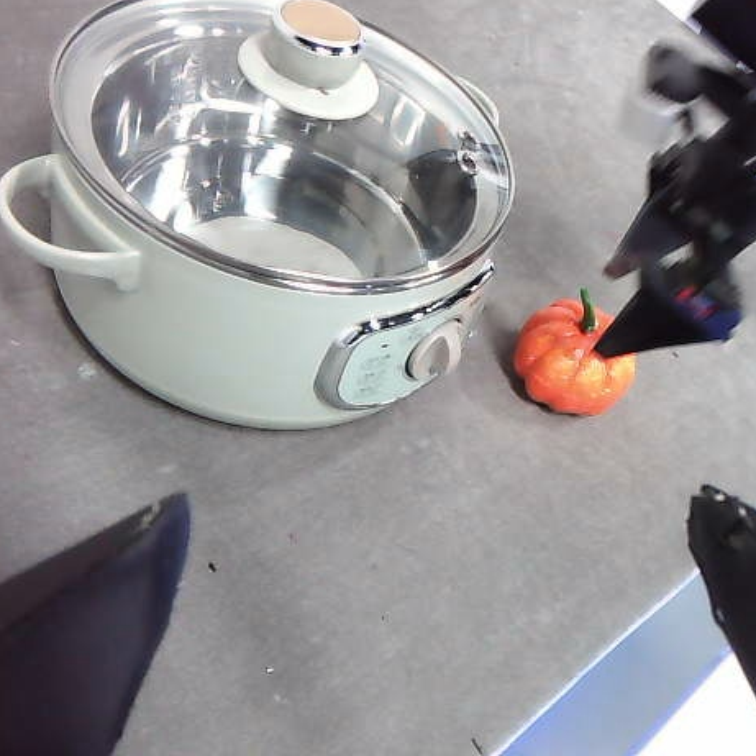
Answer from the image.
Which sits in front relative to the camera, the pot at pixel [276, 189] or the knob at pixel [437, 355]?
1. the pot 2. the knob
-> 2.
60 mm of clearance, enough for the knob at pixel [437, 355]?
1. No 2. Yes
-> 2.
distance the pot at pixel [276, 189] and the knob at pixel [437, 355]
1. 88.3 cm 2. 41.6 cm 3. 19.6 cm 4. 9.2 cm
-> 3.
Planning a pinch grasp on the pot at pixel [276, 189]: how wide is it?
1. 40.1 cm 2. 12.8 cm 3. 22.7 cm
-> 3.
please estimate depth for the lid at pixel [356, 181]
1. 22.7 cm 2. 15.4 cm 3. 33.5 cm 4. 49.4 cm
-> 4.
